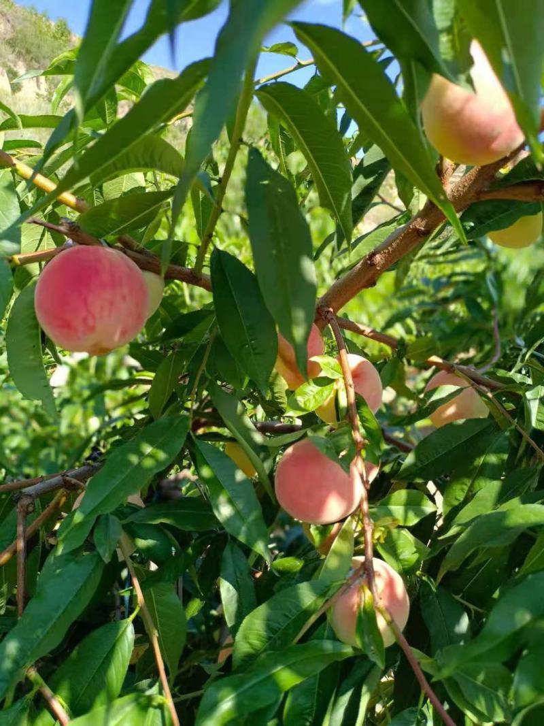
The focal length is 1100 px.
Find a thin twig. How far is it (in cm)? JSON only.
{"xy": [228, 164], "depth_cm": 64.3}
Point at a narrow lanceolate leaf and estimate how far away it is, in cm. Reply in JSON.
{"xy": [281, 253], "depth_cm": 61.5}
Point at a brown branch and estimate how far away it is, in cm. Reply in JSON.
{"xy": [406, 238], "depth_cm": 70.2}
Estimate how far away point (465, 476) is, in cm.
77.2
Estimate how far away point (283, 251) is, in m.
0.61
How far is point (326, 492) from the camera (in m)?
0.68
